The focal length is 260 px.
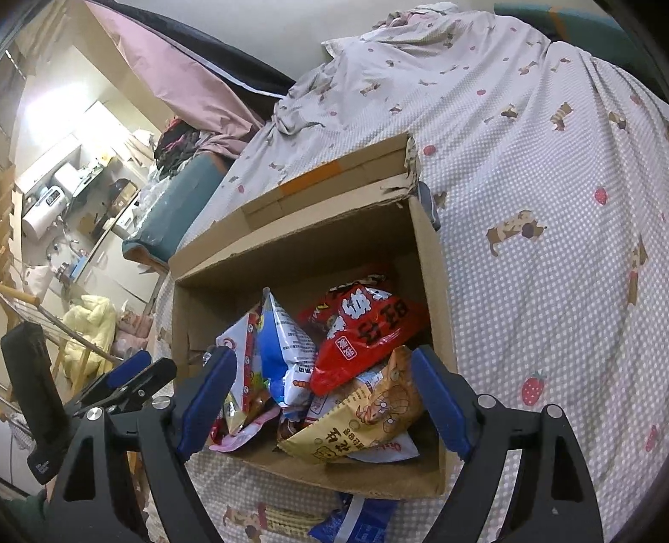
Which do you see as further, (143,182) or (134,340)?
(143,182)

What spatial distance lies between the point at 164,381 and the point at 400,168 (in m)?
0.33

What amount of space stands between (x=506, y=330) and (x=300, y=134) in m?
0.77

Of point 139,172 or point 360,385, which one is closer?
point 360,385

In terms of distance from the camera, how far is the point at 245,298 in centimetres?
34.1

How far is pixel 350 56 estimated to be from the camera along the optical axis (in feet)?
2.50

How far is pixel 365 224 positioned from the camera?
17.8 centimetres

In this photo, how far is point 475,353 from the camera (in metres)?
0.20

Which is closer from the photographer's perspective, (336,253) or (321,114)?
(336,253)

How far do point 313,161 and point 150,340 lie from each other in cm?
209.8

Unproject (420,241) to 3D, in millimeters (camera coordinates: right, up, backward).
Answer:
(48, 17, -140)

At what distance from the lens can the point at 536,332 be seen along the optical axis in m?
0.17

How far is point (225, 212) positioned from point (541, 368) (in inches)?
25.00

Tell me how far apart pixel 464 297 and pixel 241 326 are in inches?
8.62

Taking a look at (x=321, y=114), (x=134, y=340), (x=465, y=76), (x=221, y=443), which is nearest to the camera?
(x=221, y=443)

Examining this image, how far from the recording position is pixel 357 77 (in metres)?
0.74

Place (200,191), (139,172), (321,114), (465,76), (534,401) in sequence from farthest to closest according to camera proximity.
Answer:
(139,172), (321,114), (200,191), (465,76), (534,401)

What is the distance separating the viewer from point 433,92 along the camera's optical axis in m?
0.48

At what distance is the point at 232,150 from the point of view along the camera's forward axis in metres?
0.83

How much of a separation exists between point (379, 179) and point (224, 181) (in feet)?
1.85

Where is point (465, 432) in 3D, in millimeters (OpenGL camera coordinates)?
(40, -47, -60)

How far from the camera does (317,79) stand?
902 mm

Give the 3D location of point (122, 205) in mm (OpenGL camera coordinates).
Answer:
(-2271, 741, -2077)
